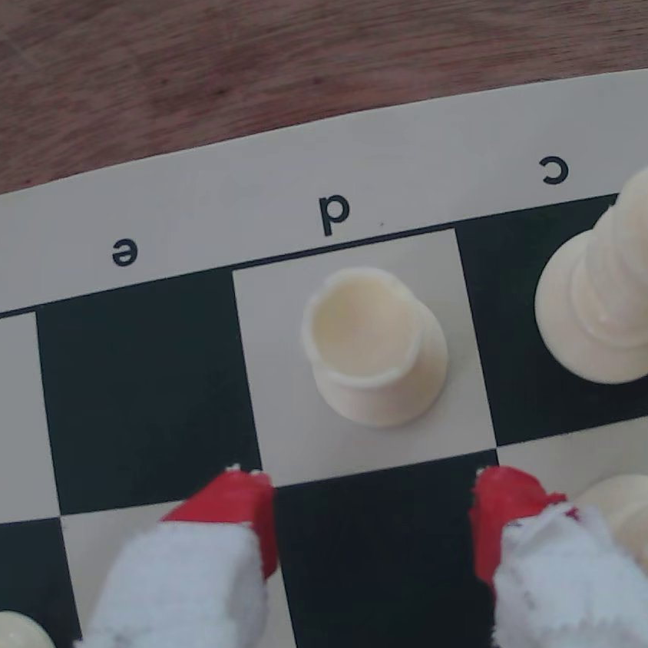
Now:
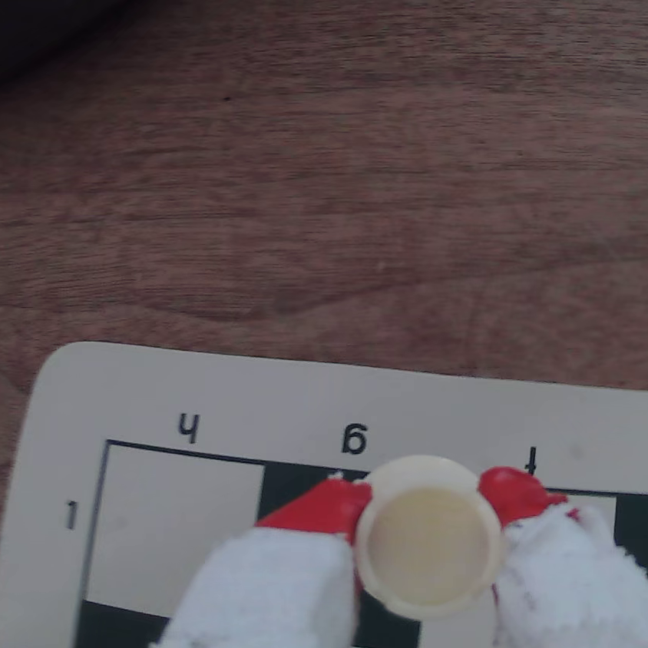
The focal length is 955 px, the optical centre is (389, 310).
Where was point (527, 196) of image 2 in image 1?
out of view
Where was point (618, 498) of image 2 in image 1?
[37, 312]
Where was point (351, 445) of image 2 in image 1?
out of view
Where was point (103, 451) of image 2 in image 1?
out of view
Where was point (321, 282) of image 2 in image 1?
out of view
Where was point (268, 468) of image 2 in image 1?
out of view
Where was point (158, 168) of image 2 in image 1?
out of view
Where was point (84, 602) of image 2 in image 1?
out of view
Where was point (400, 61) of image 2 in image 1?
out of view
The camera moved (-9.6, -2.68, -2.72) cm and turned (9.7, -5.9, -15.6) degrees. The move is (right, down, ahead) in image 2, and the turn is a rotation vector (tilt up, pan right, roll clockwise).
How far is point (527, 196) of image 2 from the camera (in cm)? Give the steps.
Same point in image 1: out of view, so can't triangulate
Depth by eye ≈ 22.1 cm
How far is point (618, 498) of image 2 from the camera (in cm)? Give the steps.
Same point in image 1: (37, 312)
Lens distortion: too large to triangulate
Depth by eye ≈ 19.2 cm
